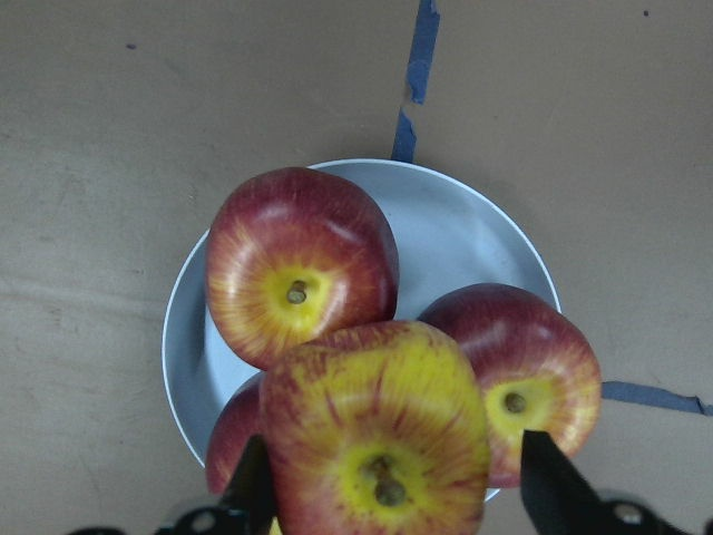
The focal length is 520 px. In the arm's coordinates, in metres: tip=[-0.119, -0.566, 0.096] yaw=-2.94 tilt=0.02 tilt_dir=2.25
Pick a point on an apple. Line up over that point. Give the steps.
Apple: at (379, 430)
Where the gripper would land: (396, 454)
Gap right in the image ≈ -0.007 m
Gap up in the image ≈ 0.022 m
Image right, in the arm's axes = (cos(yaw), sin(yaw)) = (cos(-2.94), sin(-2.94)) = (-0.980, -0.200)
Image up, in the arm's axes = (-sin(yaw), cos(yaw)) = (0.200, -0.980)
Move = gap right × image right + gap up × image up = -0.007 × (-0.980, -0.200) + 0.022 × (0.200, -0.980) = (0.011, -0.020) m
New position = tip + move = (-0.119, -0.566) + (0.011, -0.020) = (-0.108, -0.586) m
Length of the move = √(0.011² + (-0.020)²) = 0.023 m
Lined up to begin with (within 0.02 m)? 0.023 ≥ 0.02, so no
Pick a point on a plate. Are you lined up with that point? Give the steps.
Plate: at (468, 239)
Where the gripper would land: (396, 454)
Gap right in the image ≈ 0.040 m
Gap up in the image ≈ 0.060 m
Image right, in the arm's axes = (cos(yaw), sin(yaw)) = (cos(-2.94), sin(-2.94)) = (-0.980, -0.200)
Image up, in the arm's axes = (-sin(yaw), cos(yaw)) = (0.200, -0.980)
Move = gap right × image right + gap up × image up = 0.040 × (-0.980, -0.200) + 0.060 × (0.200, -0.980) = (-0.027, -0.067) m
New position = tip + move = (-0.119, -0.566) + (-0.027, -0.067) = (-0.146, -0.633) m
Length of the move = √((-0.027)² + (-0.067)²) = 0.072 m
Lined up (within 0.02 m)? 0.072 ≥ 0.02, so no
